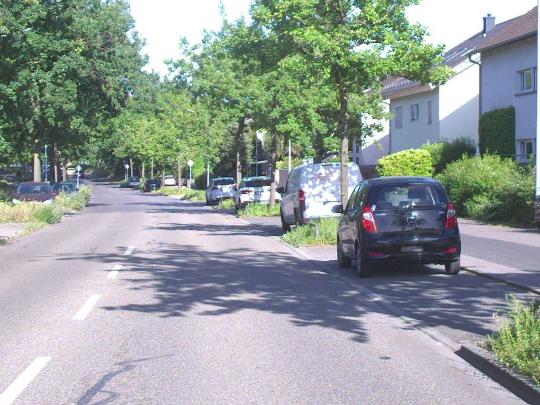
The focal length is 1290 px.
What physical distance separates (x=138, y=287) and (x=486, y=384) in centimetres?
878

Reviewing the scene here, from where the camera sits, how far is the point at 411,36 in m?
29.8

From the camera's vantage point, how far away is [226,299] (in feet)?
53.6

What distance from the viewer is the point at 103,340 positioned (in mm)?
12172

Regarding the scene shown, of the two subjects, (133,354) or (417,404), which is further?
(133,354)

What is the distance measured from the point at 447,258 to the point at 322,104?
2858 cm

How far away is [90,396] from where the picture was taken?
9186mm

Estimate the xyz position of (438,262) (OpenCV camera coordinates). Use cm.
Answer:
(262, 93, 2021)

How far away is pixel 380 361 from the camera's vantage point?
10916mm

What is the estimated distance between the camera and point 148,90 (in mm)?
67906

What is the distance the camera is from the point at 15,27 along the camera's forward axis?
4278 cm

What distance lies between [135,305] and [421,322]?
3569 mm

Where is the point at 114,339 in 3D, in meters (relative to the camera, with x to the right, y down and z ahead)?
(-1.46, 1.28, 12.13)

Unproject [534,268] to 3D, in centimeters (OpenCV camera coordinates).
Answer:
(414, 102, 2037)

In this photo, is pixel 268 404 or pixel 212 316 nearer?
pixel 268 404

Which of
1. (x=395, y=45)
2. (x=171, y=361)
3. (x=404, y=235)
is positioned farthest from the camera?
(x=395, y=45)

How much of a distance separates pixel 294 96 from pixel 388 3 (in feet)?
61.5

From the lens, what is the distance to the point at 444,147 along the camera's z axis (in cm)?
5928

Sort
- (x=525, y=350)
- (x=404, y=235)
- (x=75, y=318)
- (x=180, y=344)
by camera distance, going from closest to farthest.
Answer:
(x=525, y=350) < (x=180, y=344) < (x=75, y=318) < (x=404, y=235)

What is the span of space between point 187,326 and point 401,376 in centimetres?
375

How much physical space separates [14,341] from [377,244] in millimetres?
8787

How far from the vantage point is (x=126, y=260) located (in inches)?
940

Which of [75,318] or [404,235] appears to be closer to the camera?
[75,318]
